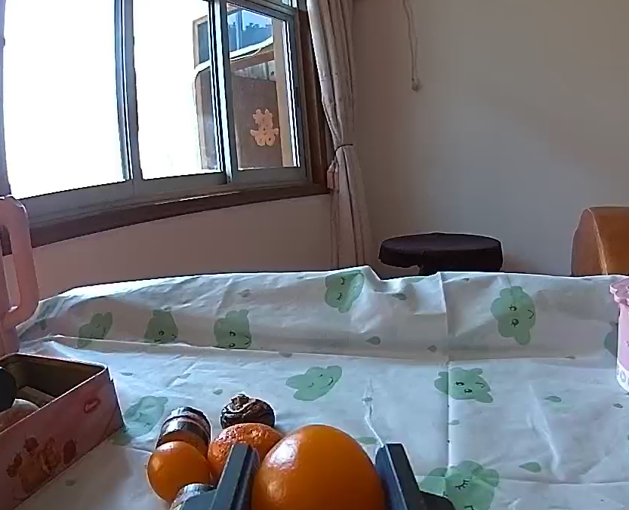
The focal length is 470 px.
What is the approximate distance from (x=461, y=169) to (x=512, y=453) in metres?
2.400

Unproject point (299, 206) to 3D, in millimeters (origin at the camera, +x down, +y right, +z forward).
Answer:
(-249, -76, 2354)

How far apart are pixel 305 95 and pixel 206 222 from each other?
1.036 meters

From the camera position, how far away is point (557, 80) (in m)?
2.103

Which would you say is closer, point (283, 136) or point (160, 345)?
point (160, 345)

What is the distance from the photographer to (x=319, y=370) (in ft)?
1.336

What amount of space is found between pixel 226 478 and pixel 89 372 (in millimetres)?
289

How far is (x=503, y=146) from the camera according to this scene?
2329mm

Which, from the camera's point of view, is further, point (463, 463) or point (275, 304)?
point (275, 304)

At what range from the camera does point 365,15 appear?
8.493ft

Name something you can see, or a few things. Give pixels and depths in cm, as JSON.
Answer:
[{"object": "big orange", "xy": [319, 502], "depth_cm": 9.0}]

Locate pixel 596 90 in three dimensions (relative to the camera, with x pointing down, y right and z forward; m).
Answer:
(-0.931, 1.449, 1.999)

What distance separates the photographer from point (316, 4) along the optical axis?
2.262 m

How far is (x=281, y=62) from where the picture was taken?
2400mm

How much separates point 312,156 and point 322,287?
2.091 metres

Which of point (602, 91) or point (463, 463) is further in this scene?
point (602, 91)

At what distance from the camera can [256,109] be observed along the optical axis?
2.273 metres

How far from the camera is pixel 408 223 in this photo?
265.7cm
